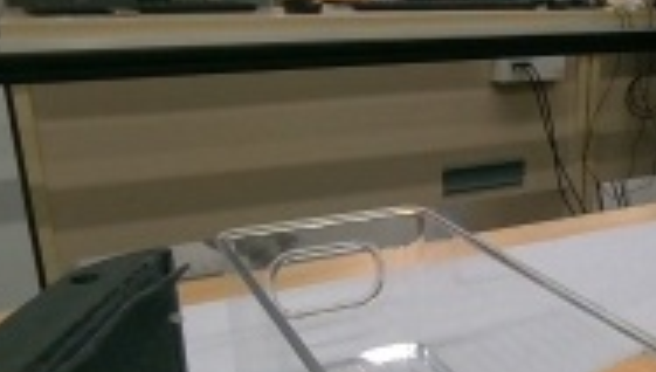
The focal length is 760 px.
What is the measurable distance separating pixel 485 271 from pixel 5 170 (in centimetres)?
122.3

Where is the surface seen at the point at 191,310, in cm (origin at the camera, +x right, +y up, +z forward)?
(-7.7, -7.3, 46.1)

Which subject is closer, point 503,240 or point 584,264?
point 584,264

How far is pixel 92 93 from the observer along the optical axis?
1.435 metres

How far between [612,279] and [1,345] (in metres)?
0.436

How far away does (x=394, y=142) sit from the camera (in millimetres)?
1640

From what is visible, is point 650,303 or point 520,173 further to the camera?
point 520,173

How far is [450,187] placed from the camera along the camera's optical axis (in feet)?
5.623

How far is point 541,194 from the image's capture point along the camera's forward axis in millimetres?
1792

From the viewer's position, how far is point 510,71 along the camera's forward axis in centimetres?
166.2

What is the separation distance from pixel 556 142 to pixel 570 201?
0.544 feet

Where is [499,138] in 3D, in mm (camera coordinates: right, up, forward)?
(395, 109, 1712)

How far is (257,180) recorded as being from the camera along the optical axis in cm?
157.4

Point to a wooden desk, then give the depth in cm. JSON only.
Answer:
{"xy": [320, 103], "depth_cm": 156.7}

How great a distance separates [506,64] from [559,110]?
0.195m

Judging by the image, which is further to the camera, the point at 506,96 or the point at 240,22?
the point at 506,96

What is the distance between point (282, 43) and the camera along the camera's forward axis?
118.3 cm

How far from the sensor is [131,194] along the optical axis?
4.929 feet
